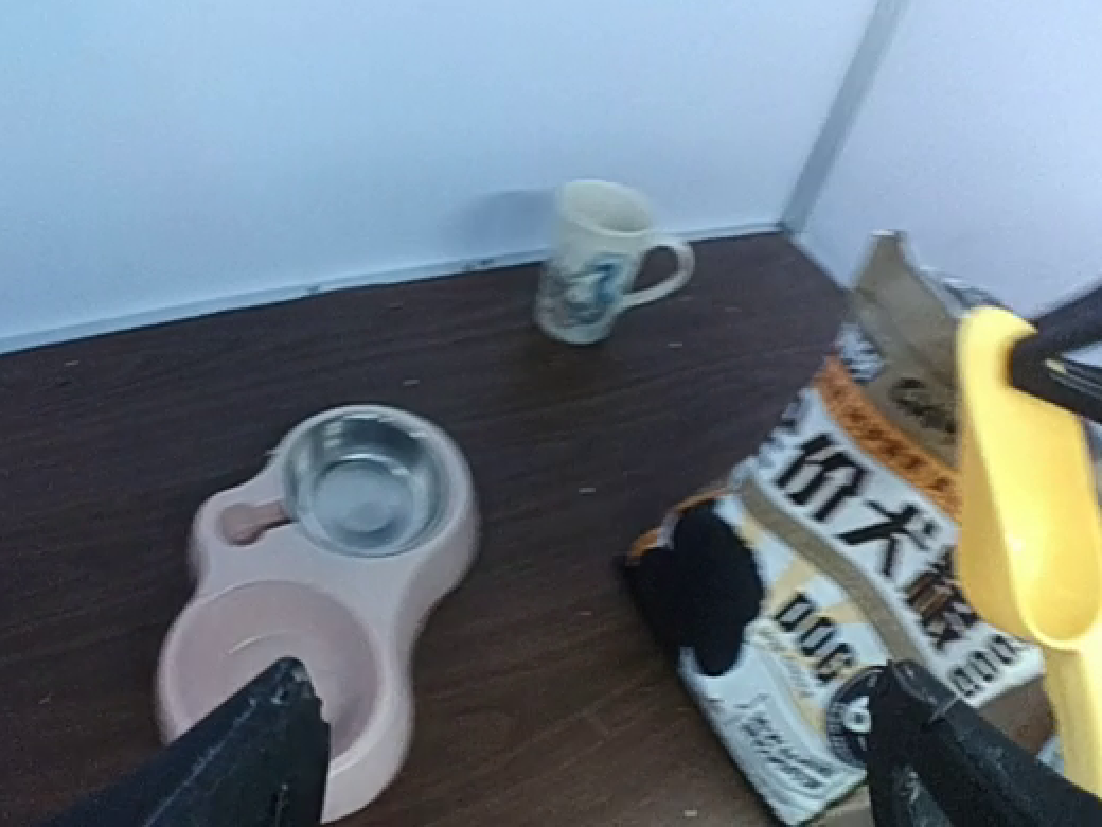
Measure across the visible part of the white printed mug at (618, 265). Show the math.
Physical span ~ 14.7 cm
Edges: (603, 339), (634, 191)
Span in the image = sqrt((634 - 603)**2 + (339 - 191)**2) = 151 px
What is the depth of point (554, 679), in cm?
44.1
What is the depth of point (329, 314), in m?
0.642
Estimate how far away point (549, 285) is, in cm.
67.4
